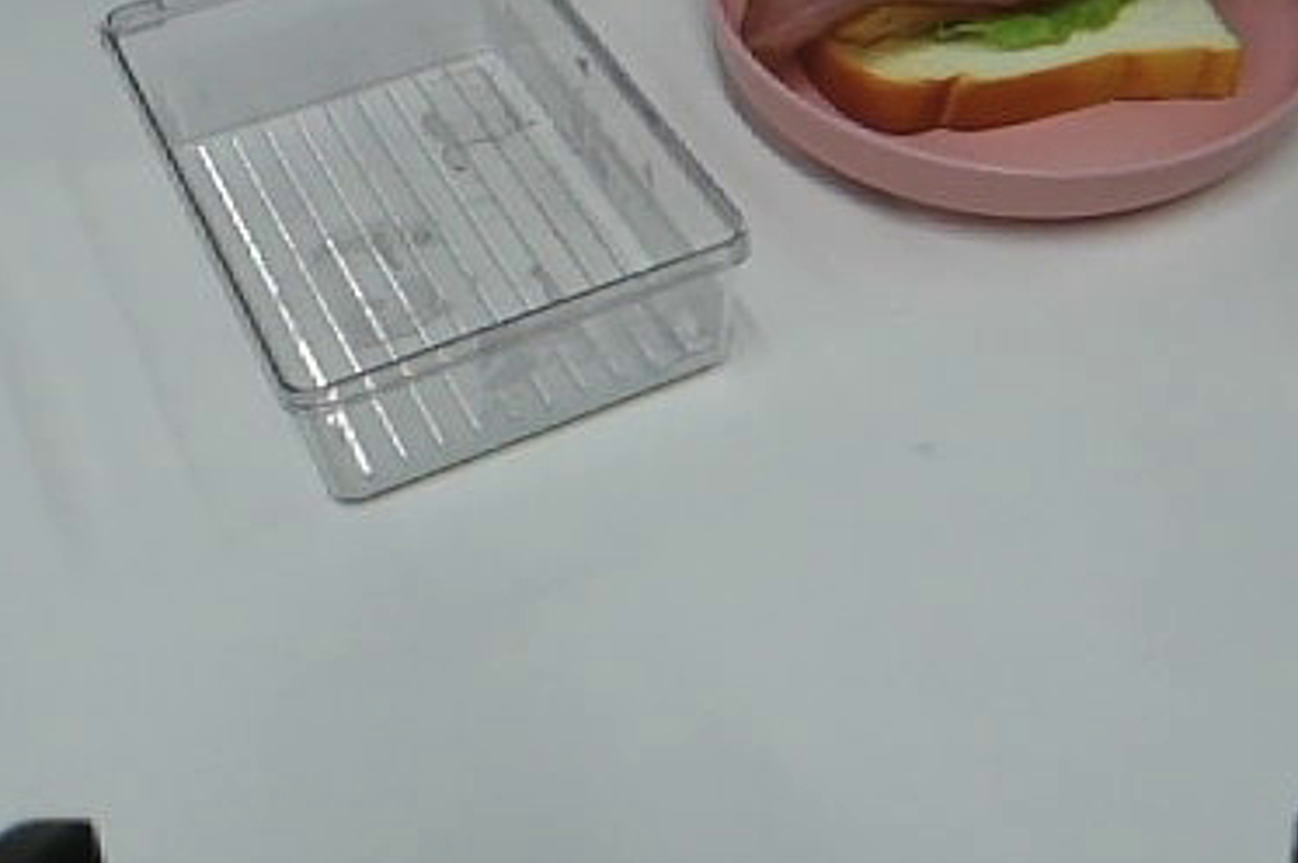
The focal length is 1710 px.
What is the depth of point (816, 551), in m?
0.45
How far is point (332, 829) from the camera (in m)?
0.40
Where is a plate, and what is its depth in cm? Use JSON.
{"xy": [1108, 158], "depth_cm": 54.9}
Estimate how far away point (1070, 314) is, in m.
0.51
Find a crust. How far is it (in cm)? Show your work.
Pixel: (1195, 71)
Edge pixels: (815, 84), (1232, 92)
Apparent size = √((1232 - 815)² + (92 - 84)²) = 417 px
Real size ≈ 13.7 cm
Depth = focal length · real size / apparent size = 1710 · 13.7 / 417 = 56.2 cm
